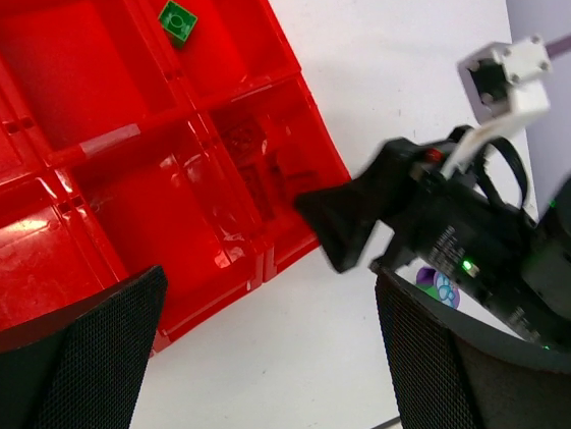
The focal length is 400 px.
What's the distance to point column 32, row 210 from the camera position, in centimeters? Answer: 33.8 centimeters
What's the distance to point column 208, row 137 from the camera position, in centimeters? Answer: 34.5 centimeters
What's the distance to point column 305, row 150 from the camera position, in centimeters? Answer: 43.2 centimeters
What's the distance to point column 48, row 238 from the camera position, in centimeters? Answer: 34.7 centimeters
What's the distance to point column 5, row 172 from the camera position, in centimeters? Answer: 27.0 centimeters
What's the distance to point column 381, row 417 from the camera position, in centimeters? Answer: 49.6 centimeters
